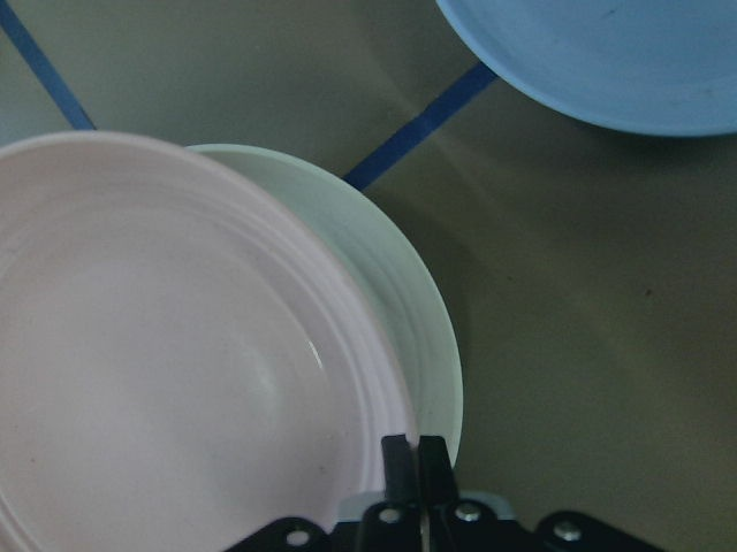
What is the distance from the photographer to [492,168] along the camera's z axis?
0.218 metres

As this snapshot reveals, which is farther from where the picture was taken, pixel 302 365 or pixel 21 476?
pixel 21 476

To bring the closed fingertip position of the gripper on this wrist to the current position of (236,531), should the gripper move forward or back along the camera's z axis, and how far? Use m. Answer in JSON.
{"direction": "forward", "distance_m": 0.026}

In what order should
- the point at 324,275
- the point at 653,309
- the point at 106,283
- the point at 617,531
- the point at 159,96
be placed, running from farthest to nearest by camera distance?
the point at 159,96
the point at 653,309
the point at 106,283
the point at 324,275
the point at 617,531

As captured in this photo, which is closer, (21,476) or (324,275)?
(324,275)

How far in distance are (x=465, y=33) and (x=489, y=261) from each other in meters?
0.088

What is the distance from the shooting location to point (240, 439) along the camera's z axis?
18.3cm

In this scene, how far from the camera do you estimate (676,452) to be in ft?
0.701

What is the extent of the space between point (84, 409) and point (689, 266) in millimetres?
233

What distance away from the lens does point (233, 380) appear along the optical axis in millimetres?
181

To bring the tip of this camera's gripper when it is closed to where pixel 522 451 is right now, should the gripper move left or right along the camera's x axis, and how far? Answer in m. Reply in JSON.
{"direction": "right", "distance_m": 0.051}

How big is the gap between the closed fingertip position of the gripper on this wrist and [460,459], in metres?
0.080

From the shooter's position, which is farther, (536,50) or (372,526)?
(536,50)

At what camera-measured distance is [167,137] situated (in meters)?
0.247

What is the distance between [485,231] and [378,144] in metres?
0.059

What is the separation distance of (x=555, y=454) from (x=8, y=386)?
21.7 cm

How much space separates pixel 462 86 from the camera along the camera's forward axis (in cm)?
21.8

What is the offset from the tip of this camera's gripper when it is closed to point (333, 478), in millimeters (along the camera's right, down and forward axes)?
(-25, 9, 16)

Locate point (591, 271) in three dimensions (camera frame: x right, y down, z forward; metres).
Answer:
(0.088, -0.002, 0.214)

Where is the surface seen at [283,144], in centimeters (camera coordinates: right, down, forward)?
(-3.9, -5.9, 23.6)

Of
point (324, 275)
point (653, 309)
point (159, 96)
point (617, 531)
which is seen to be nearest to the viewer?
point (617, 531)

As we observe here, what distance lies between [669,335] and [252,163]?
17.8 centimetres

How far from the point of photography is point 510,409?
22.6 centimetres

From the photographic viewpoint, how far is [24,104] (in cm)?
26.2

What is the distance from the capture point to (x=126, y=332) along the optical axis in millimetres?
185

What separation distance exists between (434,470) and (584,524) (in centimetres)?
4.0

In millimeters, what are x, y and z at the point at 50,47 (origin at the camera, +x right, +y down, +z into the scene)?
(-155, -112, 257)
